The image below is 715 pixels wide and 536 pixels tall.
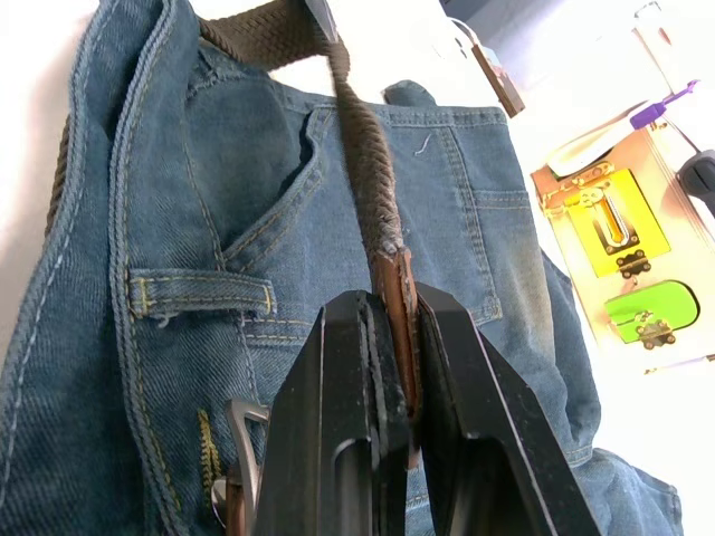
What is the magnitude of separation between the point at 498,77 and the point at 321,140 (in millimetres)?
519

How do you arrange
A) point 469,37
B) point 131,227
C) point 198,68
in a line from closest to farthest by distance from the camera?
point 131,227 < point 198,68 < point 469,37

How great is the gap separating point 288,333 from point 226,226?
1.83 inches

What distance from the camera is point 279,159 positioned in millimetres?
203

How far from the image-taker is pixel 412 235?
264 millimetres

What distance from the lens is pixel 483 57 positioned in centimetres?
65.1

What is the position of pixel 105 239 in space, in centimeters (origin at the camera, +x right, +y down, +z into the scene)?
(-7.1, -0.7, 12.2)

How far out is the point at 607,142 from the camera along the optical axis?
1.570 ft

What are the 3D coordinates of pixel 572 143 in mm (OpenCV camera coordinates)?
(240, -136, 494)

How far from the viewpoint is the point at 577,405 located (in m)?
0.297

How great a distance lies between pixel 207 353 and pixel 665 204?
510 mm

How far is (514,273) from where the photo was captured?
0.312m

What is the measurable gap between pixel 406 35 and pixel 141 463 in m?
0.486

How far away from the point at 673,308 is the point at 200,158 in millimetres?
472

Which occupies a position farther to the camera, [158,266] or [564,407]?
[564,407]

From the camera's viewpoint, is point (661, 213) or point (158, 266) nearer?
point (158, 266)

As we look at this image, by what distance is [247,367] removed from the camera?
14.6 centimetres

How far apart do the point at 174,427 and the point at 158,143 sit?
92 mm

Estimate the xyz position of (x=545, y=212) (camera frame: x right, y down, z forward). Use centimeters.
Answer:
(23.2, -6.4, 54.8)

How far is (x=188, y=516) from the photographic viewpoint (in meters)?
0.109

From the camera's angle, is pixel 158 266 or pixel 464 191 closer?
pixel 158 266

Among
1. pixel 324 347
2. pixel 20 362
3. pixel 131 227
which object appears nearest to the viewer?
pixel 324 347

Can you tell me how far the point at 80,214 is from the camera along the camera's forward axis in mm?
117
